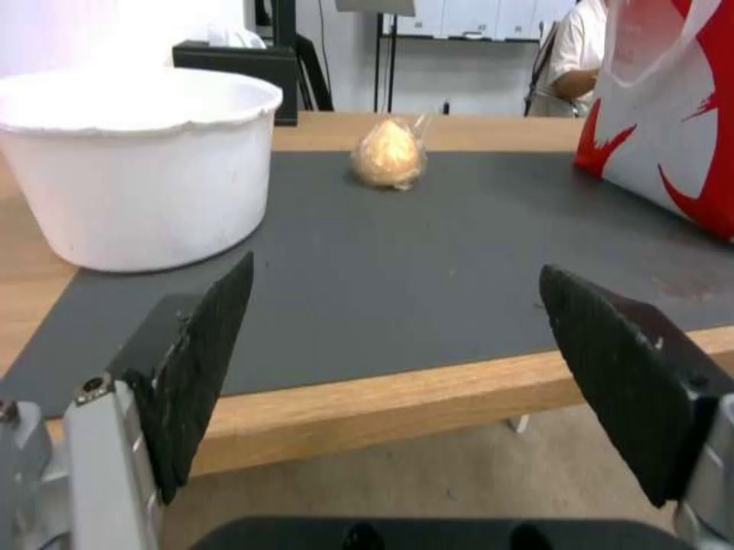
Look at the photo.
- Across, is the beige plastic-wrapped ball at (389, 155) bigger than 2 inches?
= yes
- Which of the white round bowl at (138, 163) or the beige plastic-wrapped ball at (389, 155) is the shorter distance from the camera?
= white round bowl
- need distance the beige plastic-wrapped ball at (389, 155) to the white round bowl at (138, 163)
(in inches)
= 10.9
